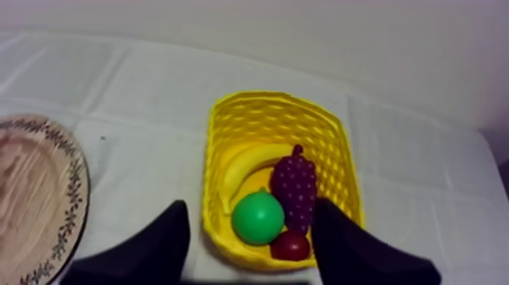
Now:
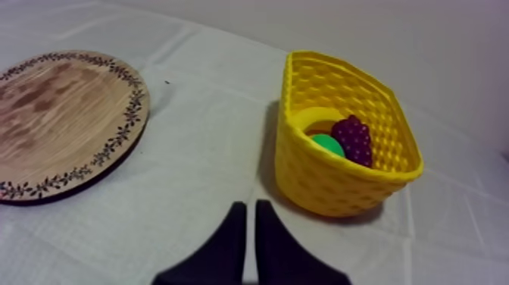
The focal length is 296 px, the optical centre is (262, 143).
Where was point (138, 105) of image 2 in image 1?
[78, 181]
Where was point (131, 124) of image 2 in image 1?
[75, 207]
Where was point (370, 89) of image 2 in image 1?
[315, 116]
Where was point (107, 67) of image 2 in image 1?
[43, 132]
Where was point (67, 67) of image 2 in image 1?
[7, 140]
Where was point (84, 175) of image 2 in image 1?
[49, 271]
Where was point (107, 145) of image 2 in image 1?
[59, 235]
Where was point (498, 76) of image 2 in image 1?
[474, 56]
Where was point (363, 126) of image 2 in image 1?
[309, 164]
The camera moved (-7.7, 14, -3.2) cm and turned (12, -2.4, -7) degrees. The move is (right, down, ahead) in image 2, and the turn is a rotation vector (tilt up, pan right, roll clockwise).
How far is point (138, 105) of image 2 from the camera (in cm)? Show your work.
In image 1: (78, 181)
Lens distortion: too large to triangulate
Estimated depth ≈ 36.2 cm
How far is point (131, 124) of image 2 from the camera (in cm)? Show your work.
In image 1: (75, 207)
Lens distortion: too large to triangulate
Estimated depth ≈ 33.6 cm
